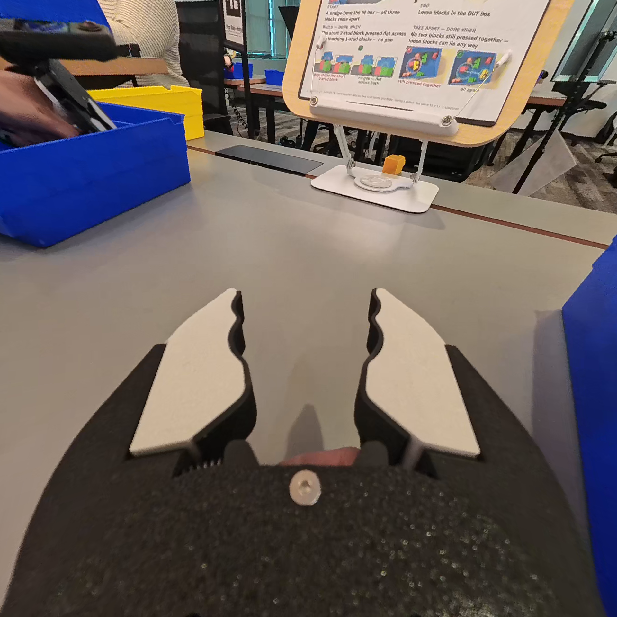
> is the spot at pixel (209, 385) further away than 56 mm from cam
yes
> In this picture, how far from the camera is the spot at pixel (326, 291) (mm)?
284 mm
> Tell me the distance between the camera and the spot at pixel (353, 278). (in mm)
303 mm
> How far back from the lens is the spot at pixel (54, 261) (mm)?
297 mm
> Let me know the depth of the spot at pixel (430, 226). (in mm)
408 mm
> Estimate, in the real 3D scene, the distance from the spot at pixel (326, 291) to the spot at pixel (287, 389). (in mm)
123 mm
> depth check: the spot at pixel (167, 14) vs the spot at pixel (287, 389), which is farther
the spot at pixel (167, 14)
